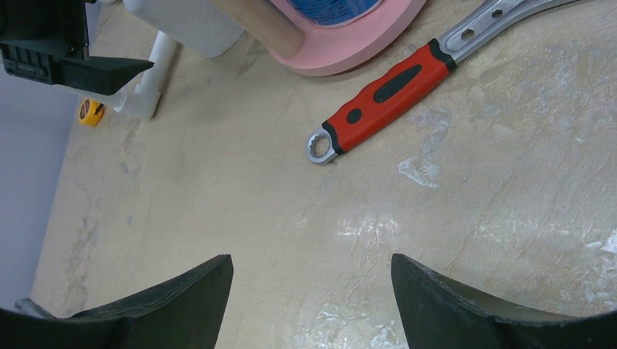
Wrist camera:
Taken left-right from the claw, the red-handled wrench at pixel (393, 94) is located 2.5 inches to the right.
To line the gripper up with the pink board at pixel (339, 47), it needs to move 1.0 inches to the right.
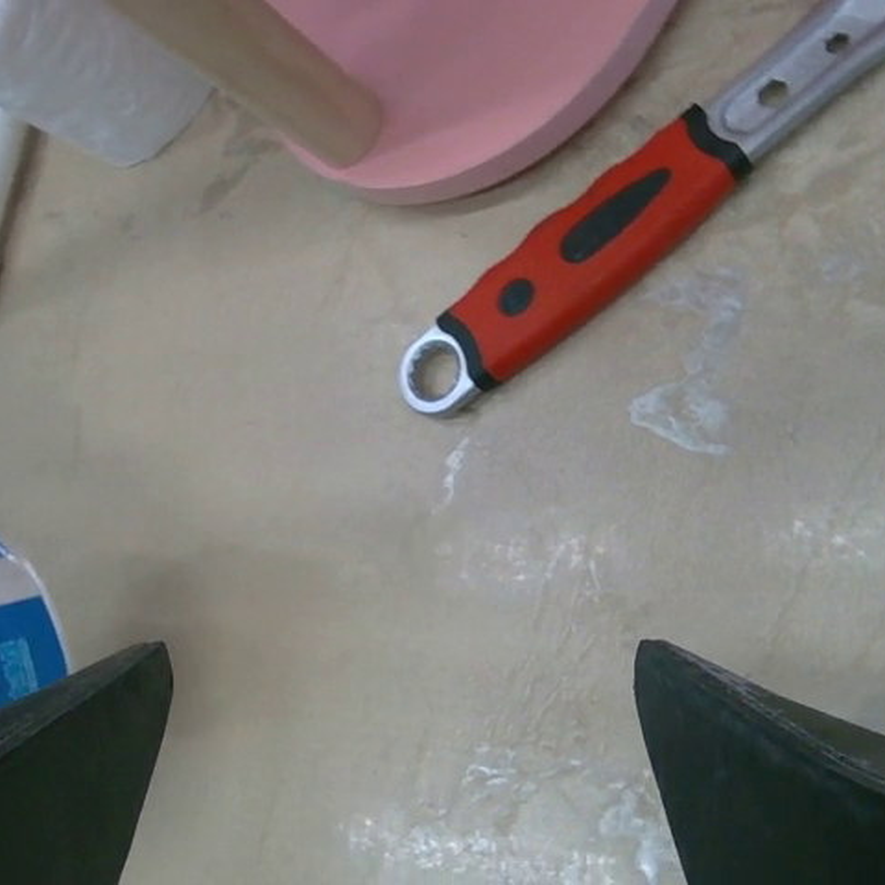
Taken left-right from the claw, the red-handled wrench at pixel (598, 244) is located 2.5 inches to the right.
To line the gripper up with the pink board at pixel (489, 72), it needs to move 1.3 inches to the right.
